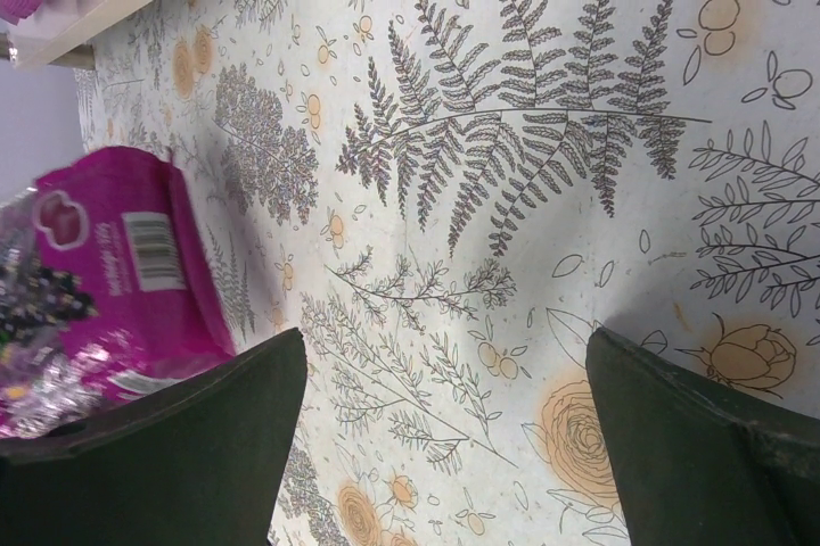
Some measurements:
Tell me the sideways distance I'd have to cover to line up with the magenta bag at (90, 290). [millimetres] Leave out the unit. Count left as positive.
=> +185
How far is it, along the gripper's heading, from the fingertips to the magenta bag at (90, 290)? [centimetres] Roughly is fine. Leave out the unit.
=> 8
